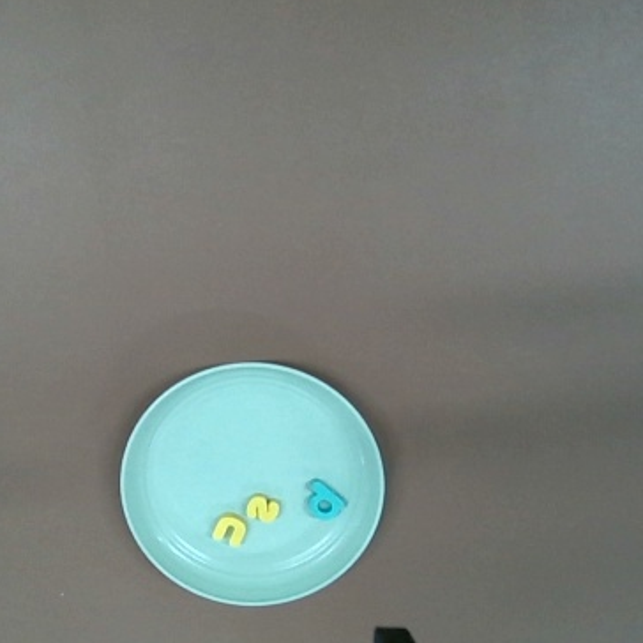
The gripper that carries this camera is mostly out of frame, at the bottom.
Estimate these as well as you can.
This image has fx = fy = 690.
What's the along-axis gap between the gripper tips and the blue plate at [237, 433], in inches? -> Something like 14.2 in.
